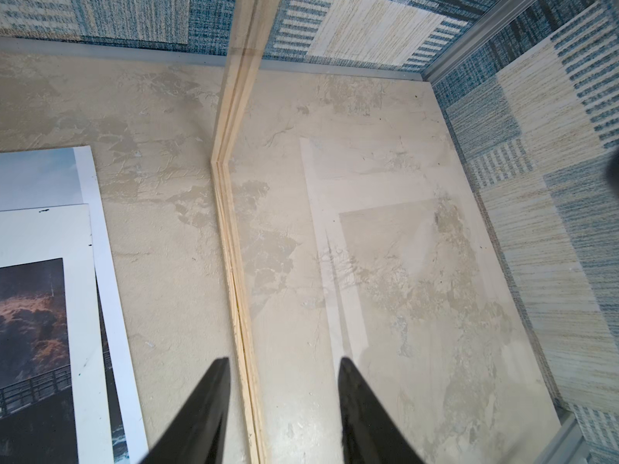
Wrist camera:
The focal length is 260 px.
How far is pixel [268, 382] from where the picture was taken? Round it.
about 0.31 metres
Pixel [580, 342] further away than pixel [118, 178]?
yes
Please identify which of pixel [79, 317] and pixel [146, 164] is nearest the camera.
pixel [79, 317]
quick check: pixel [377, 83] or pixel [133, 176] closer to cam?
pixel [133, 176]
